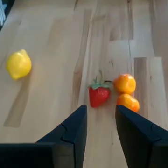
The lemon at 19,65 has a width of 0.045 m.
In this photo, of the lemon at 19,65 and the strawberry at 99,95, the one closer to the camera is the strawberry.
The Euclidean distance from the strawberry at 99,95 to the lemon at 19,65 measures 0.153 m.
